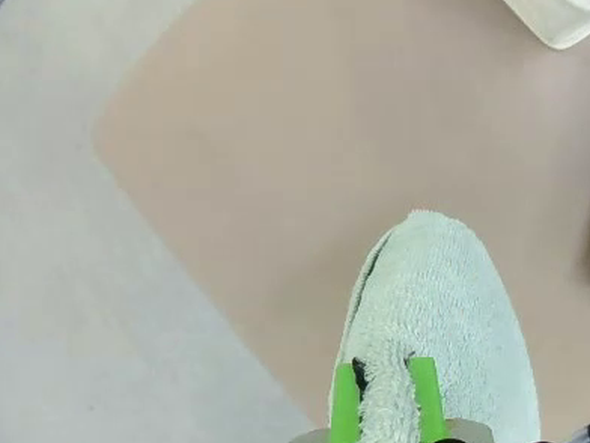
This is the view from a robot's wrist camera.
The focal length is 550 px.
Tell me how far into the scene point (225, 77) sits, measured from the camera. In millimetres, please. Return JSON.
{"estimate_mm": 535}
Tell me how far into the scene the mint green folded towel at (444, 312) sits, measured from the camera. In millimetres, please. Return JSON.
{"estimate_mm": 175}
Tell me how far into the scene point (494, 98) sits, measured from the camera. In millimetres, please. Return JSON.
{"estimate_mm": 464}
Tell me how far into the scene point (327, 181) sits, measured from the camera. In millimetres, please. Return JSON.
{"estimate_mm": 523}
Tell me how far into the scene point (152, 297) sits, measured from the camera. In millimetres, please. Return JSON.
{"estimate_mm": 1629}
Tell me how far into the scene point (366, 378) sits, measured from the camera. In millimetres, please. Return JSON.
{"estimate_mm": 141}
